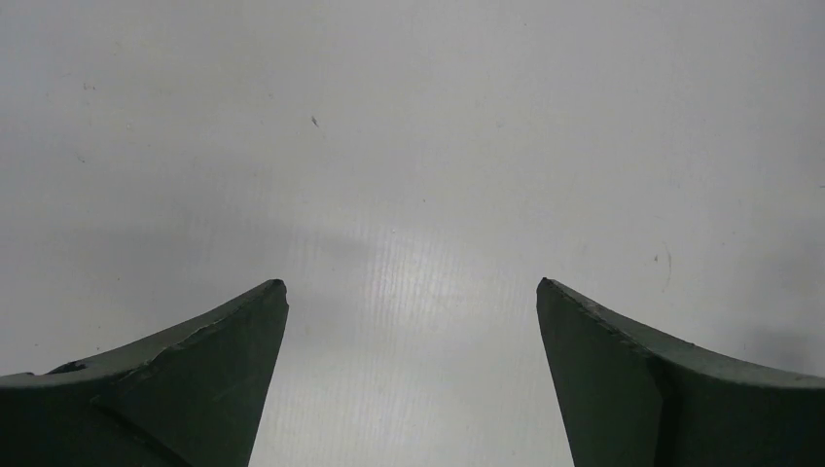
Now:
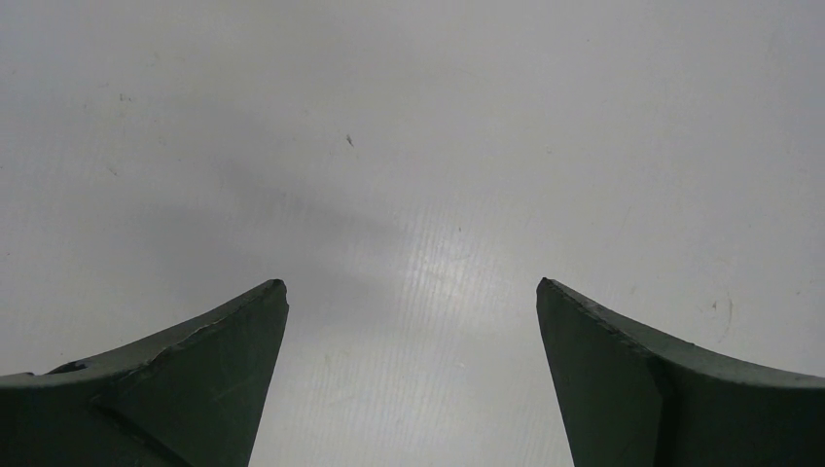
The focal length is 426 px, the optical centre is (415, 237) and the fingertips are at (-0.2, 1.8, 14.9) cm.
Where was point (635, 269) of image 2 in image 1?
[585, 229]
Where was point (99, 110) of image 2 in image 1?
[64, 99]
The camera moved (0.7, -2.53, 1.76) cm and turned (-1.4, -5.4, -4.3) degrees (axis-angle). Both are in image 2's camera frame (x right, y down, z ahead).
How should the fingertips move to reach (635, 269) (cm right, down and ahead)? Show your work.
Match in image 1: (585, 229)
Lens distortion: small
With the camera's turn undone = (585, 229) rotated by (1.4, 5.4, 4.3) degrees = (634, 233)
Shift in y = 233 - 269 = -36 px
Pixels from centre = 233 - 237 = -4 px
Depth = (focal length * move down - pixels from centre * move ahead) / shift = (426 * (-2.53) - (-4) * 1.76) / (-36) = (-1077.78 - (-7.04)) / (-36) = -1070.74 / (-36) = 29.7 cm
Right of the camera: about 15.5 cm
Down from the camera: about 2.2 cm
From the fingertips = (right, down, depth) - fingertips = (15.5, 2.2, 29.7) - (-0.2, 1.8, 14.9) = (15.7, 0.4, 14.8) cm
Would the fingertips close on that exact spot? no
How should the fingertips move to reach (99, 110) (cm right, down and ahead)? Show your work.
Match in image 1: (64, 99)
Lens distortion: small
With the camera's turn undone = (64, 99) rotated by (1.4, 5.4, 4.3) degrees = (135, 74)
Shift in x = 135 - 99 = 36 px
Pixels from centre = 135 - 415 = -280 px
Depth = (focal length * move right - pixels from centre * move ahead) / shift = (426 * 0.7 - (-280) * 1.76) / 36 = (298.2 - (-492.8)) / 36 = 791 / 36 = 22.0 cm
Right of the camera: about -16.5 cm
Down from the camera: about -6.7 cm
From the fingertips = (right, down, depth) - fingertips = (-16.5, -6.7, 22.0) - (-0.2, 1.8, 14.9) = (-16.3, -8.5, 7.1) cm
Would the fingertips close on that exact spot? no
